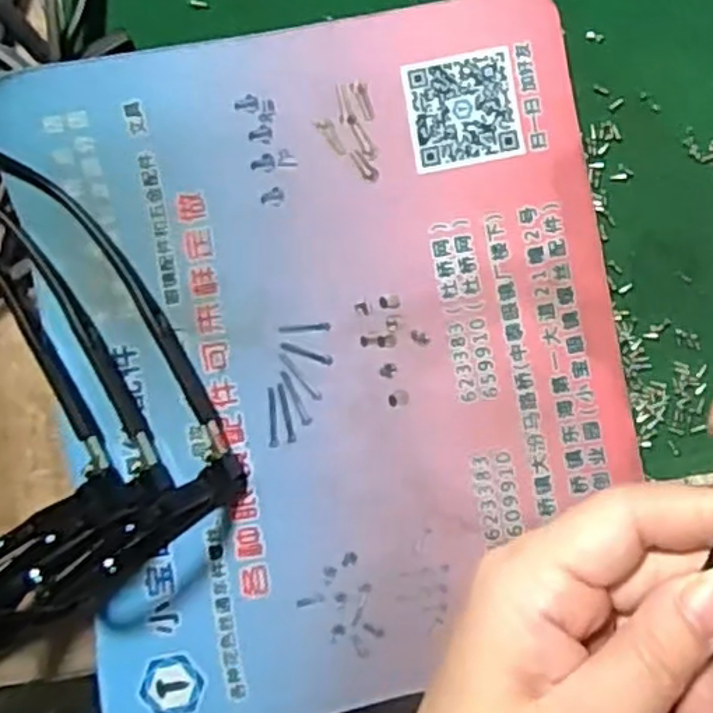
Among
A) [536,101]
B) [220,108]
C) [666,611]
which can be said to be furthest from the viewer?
[220,108]

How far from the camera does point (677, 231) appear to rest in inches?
9.96

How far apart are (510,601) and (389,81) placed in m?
0.172

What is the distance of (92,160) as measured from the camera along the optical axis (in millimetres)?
295

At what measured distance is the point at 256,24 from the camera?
280 mm

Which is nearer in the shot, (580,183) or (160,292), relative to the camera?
(580,183)

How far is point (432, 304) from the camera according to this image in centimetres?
27.6

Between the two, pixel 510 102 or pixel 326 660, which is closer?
pixel 510 102

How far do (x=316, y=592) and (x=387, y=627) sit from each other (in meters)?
0.028

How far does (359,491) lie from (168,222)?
116 millimetres

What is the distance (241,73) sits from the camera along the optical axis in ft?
0.921

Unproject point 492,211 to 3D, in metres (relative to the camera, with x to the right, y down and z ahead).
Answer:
(0.047, -0.050, 0.266)

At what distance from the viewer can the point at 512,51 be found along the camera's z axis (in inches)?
10.00

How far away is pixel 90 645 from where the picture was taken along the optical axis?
12.89 inches

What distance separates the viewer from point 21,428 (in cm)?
32.6

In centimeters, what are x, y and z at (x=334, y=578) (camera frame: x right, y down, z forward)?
(-0.3, 7.4, 29.9)

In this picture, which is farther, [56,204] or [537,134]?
[56,204]

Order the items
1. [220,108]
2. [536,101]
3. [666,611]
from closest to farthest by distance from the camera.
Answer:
1. [666,611]
2. [536,101]
3. [220,108]

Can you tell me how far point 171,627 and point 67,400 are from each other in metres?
0.086

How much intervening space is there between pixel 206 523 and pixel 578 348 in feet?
0.472

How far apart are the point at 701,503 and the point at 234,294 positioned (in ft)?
0.572

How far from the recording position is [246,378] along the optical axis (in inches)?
11.74

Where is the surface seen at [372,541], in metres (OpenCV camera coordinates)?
(0.009, 0.062, 0.294)
